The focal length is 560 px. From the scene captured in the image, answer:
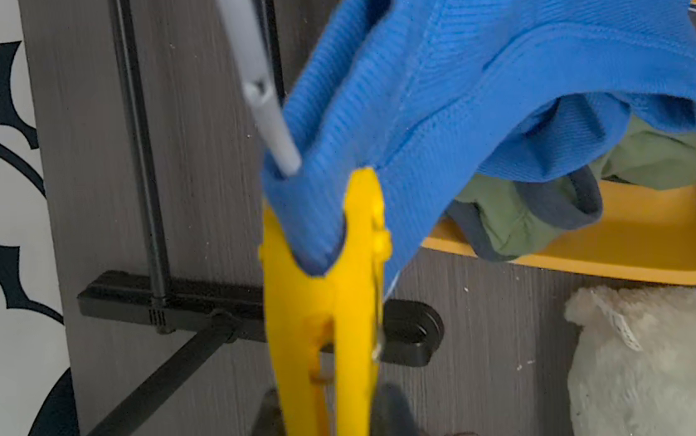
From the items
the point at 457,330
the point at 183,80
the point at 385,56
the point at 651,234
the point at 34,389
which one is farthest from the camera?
the point at 34,389

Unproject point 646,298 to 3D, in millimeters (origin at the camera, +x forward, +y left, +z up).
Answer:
(370, -185, -42)

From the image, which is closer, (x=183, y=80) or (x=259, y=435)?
(x=259, y=435)

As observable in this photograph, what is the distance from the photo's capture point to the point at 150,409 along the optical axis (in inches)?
17.49

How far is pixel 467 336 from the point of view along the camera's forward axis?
1.585ft

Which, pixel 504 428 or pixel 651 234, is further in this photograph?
pixel 504 428

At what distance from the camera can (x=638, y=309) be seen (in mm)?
364

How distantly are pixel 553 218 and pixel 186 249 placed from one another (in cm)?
38.0

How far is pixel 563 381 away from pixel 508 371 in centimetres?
4.0

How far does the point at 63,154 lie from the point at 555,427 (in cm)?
54.5

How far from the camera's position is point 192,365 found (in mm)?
486

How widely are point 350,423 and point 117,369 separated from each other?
66.2 centimetres

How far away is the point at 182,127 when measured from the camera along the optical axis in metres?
0.533

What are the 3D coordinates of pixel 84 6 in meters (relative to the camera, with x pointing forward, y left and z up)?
(0.537, 0.274, 0.206)

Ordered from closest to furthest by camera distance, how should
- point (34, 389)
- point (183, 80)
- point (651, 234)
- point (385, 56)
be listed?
1. point (385, 56)
2. point (651, 234)
3. point (183, 80)
4. point (34, 389)

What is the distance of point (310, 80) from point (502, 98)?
0.095 metres

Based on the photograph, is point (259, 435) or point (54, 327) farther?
point (54, 327)

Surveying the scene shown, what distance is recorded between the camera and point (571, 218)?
32.1 cm

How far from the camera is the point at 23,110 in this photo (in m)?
0.613

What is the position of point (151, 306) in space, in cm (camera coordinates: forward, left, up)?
(56.1, 19.3, -7.5)

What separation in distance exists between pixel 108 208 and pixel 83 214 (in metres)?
0.042

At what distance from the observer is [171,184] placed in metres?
0.560

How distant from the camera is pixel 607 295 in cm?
38.6
